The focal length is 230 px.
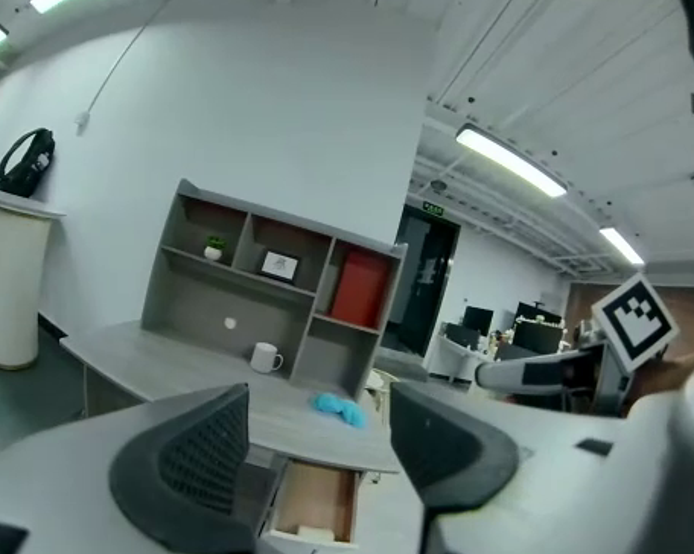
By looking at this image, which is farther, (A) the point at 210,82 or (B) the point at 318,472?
(A) the point at 210,82

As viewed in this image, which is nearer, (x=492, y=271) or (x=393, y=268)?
(x=393, y=268)

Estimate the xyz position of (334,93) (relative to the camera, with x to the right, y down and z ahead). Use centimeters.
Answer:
(-4.6, -88.1, 92.3)

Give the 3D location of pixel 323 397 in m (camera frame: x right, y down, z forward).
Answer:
(-0.071, 0.393, 0.693)

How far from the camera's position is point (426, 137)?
2290 millimetres

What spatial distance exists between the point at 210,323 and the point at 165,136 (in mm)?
955

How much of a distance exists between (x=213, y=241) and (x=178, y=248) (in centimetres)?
21.8

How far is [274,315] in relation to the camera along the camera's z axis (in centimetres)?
89.5

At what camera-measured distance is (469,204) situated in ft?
11.542

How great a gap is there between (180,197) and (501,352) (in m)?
3.171

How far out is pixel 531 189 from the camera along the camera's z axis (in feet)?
8.110

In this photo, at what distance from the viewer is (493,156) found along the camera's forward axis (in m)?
1.626

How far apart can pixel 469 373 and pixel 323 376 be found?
3984mm

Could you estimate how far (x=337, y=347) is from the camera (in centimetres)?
92.6

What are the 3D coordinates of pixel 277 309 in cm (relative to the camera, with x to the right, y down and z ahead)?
(-27.9, 13.4, 89.6)

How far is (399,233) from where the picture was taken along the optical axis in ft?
13.468

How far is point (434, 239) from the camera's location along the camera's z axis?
4.198 m

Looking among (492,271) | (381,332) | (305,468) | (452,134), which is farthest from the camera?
(492,271)

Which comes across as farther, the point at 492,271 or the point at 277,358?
the point at 492,271

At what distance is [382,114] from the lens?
96.0 cm

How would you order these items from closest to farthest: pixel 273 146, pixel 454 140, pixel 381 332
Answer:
pixel 381 332 → pixel 273 146 → pixel 454 140

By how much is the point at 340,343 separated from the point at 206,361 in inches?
20.48

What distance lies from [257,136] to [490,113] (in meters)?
2.088
